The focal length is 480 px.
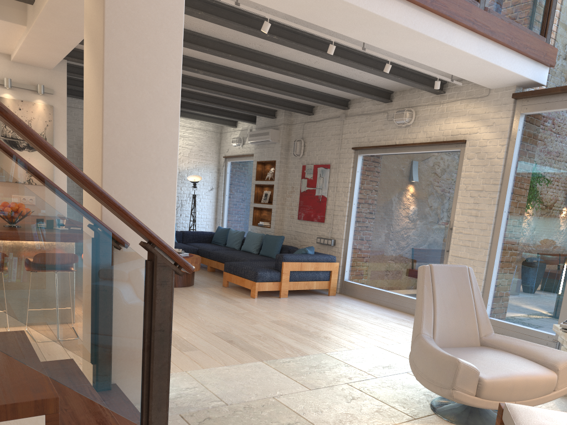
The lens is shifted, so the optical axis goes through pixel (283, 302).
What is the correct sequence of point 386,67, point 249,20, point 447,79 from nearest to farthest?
point 249,20 < point 386,67 < point 447,79

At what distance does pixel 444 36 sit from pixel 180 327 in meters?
3.69

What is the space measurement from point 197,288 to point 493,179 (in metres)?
4.29

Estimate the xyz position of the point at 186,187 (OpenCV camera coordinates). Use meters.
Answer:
(-2.17, -2.57, 10.83)

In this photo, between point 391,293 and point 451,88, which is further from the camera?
point 391,293

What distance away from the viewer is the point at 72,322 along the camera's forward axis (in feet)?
6.11

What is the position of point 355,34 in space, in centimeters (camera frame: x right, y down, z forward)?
(64, -236, 424)

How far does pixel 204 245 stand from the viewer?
376 inches

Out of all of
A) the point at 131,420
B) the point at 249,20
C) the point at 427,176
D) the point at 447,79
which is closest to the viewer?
the point at 131,420

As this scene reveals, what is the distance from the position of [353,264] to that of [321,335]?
2822mm

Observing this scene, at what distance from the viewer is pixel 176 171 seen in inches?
116

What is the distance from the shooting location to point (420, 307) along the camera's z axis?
3556 mm

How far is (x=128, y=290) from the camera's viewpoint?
1.96 meters

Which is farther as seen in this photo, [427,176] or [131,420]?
[427,176]

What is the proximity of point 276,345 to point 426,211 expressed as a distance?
10.5 feet

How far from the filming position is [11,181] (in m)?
1.65

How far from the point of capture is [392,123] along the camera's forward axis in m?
6.84

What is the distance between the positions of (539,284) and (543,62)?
7.73ft

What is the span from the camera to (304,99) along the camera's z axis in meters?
7.13

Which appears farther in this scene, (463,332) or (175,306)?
(175,306)

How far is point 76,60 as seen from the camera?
6.10m

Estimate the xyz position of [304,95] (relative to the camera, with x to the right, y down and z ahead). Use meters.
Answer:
(0.30, -3.04, 7.08)

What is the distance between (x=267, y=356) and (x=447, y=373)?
5.87ft
